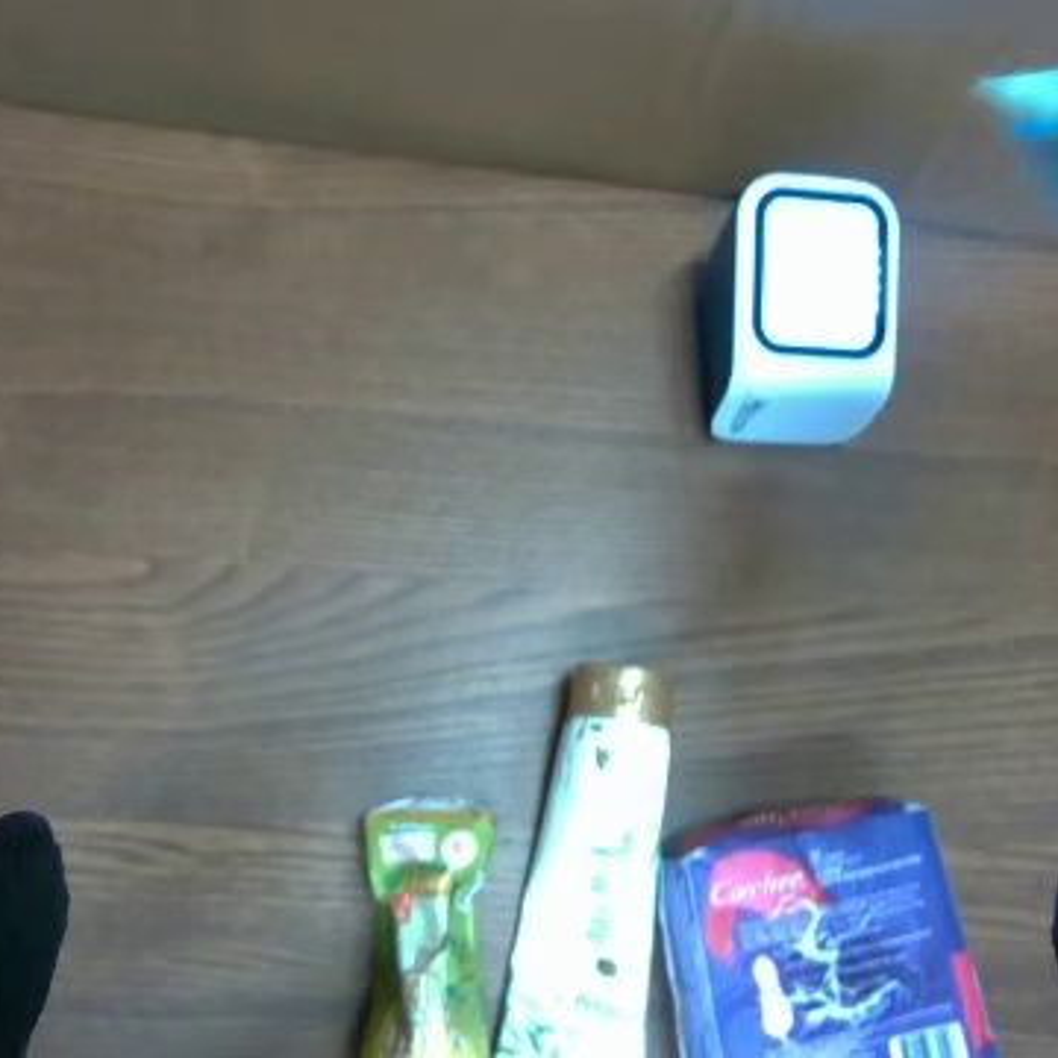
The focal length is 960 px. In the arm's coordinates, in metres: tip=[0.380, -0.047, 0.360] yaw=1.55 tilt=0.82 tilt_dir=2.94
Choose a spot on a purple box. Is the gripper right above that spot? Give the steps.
Purple box: at (821, 968)
Going straight down, the gripper lands at: (395, 872)
Error right in the picture ≈ 0.177 m
Error up in the picture ≈ -0.037 m
Picture right, in the arm's axes = (cos(yaw), sin(yaw)) = (cos(1.55), sin(1.55)) = (0.021, 1.000)
Picture up, in the arm's axes = (-sin(yaw), cos(yaw)) = (-1.000, 0.021)
Move = error right * picture right + error up * picture up = 0.177 * (0.021, 1.000) + (-0.037) * (-1.000, 0.021) = (0.041, 0.176) m
Target = tip + move = (0.380, -0.047) + (0.041, 0.176) = (0.421, 0.129) m
Length of the move = sqrt(0.041^2 + 0.176^2) = 0.181 m
Lined up (within 0.02 m)? 0.181 >= 0.02, so no
